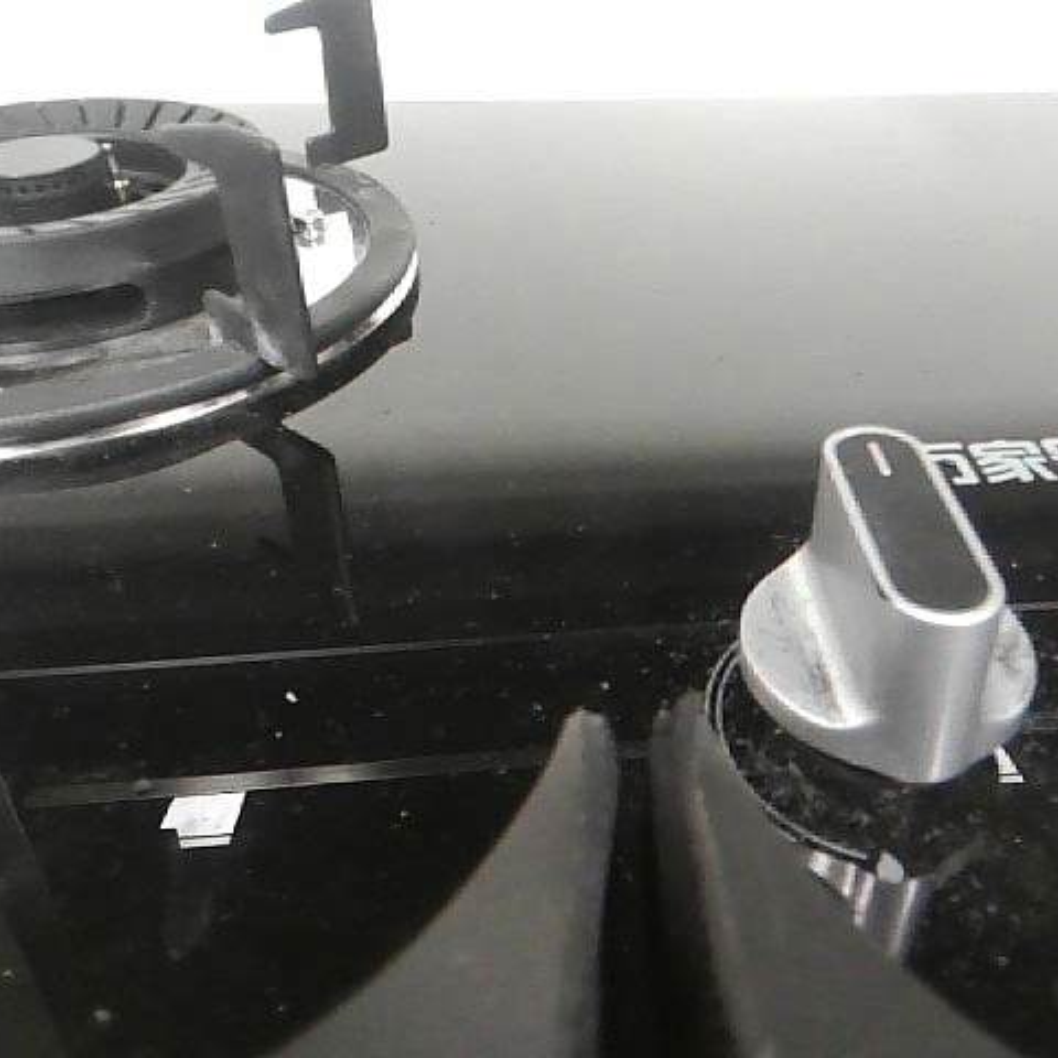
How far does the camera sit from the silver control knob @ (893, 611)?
13.9 cm.
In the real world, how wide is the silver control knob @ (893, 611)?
4.0 cm.
